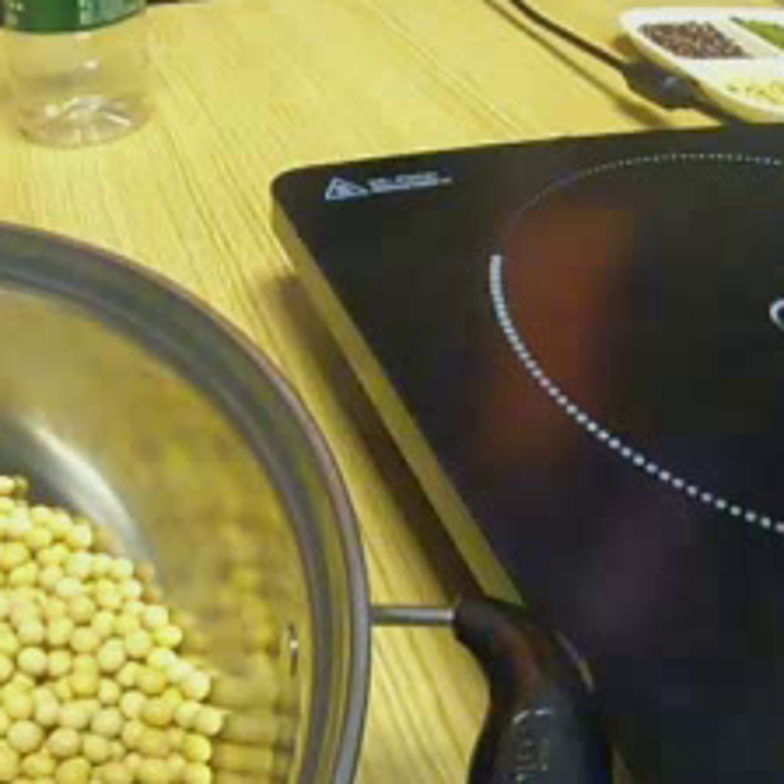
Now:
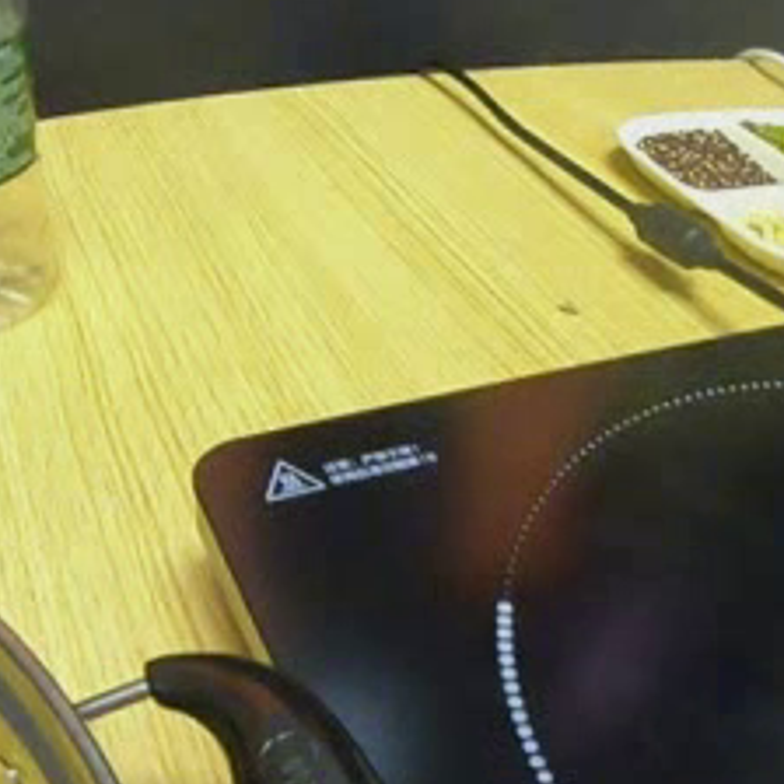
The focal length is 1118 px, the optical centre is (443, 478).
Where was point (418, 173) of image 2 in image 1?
[450, 47]
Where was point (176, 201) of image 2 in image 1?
[249, 61]
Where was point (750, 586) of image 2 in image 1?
[685, 265]
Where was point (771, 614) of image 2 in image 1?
[699, 281]
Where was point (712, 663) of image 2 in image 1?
[652, 303]
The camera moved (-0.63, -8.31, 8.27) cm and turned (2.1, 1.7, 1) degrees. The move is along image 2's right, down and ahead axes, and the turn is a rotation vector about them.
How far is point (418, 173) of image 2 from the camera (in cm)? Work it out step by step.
In image 1: (450, 47)
Lens distortion: too large to triangulate
Estimated depth: about 47.3 cm
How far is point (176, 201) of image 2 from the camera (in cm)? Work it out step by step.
In image 1: (249, 61)
Lens distortion: too large to triangulate
Estimated depth: about 43.6 cm
